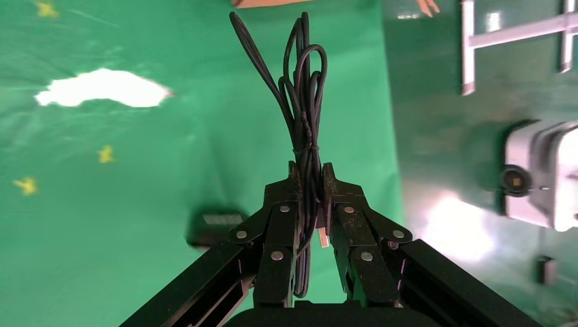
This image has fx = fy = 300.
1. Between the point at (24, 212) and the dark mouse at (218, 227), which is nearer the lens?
The point at (24, 212)
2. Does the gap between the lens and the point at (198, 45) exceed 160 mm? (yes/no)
Yes
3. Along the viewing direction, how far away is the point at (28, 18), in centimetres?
23.6 cm
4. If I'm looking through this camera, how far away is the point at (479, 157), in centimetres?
52.1 cm
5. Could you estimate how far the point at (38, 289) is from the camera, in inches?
10.6 in
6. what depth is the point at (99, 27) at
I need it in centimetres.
25.7 cm
